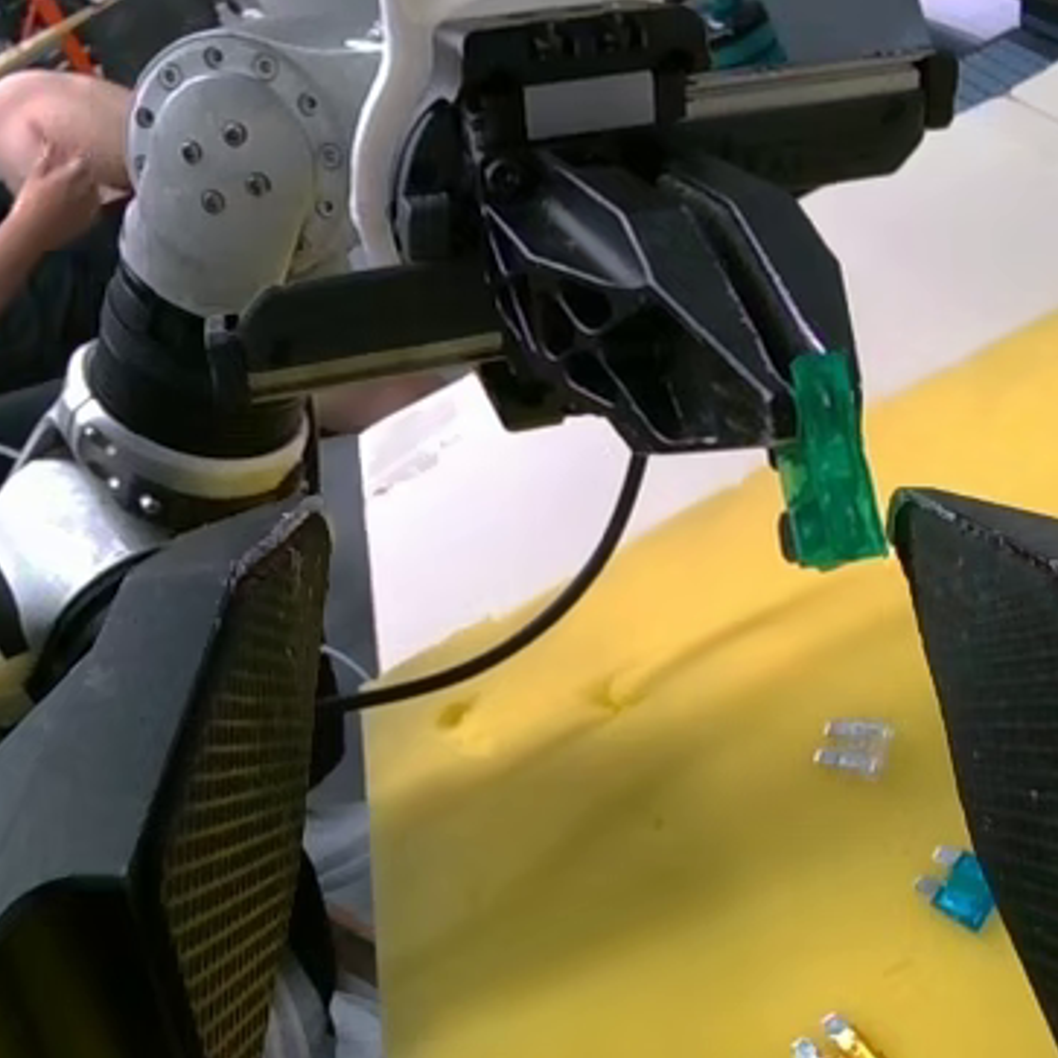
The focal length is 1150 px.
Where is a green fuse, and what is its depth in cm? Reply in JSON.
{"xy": [832, 526], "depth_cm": 10.1}
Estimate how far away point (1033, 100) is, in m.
0.603
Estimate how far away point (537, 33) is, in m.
0.164
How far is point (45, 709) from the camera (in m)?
0.069
